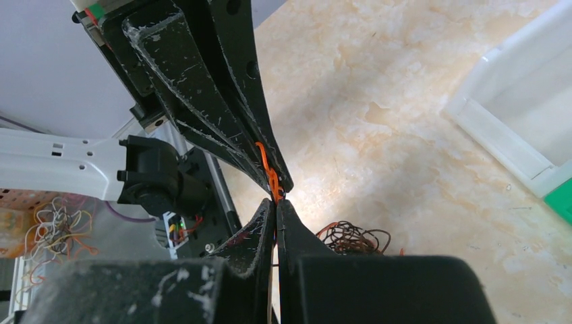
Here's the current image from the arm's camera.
Between point (154, 98) and point (357, 109), what's closest to the camera?
Answer: Point (154, 98)
Range to point (537, 219), in meters?
Answer: 0.267 m
between point (228, 17) and point (284, 106) which is further from camera
Answer: Point (284, 106)
Is point (271, 177) nearer the camera than point (291, 145) is?
Answer: Yes
Find the real distance, not the image one, between point (228, 17) and point (537, 219). (Unit: meters)
Answer: 0.317 m
